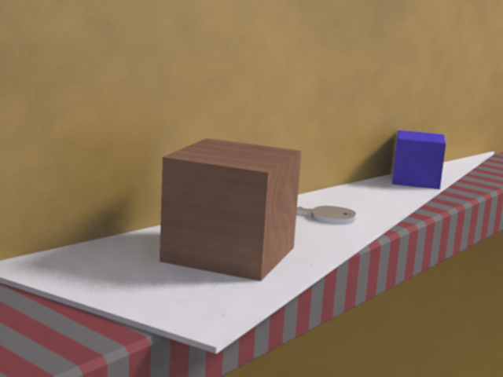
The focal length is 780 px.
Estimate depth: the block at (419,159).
Approx. 42.8 centimetres.
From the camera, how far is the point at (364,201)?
Approx. 39.8 centimetres.
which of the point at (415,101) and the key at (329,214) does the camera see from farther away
The point at (415,101).
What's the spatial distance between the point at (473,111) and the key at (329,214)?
Approx. 19.3 centimetres.
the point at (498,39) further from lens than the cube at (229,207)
Yep.
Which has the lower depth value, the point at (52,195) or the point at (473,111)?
The point at (52,195).
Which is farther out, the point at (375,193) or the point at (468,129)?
The point at (468,129).
